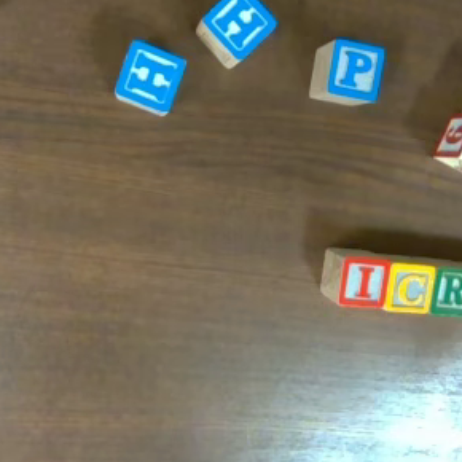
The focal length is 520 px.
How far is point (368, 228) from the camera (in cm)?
33.5
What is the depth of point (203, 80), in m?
0.305
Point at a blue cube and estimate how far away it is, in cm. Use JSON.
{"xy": [152, 67], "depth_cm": 27.0}
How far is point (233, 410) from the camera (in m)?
0.337
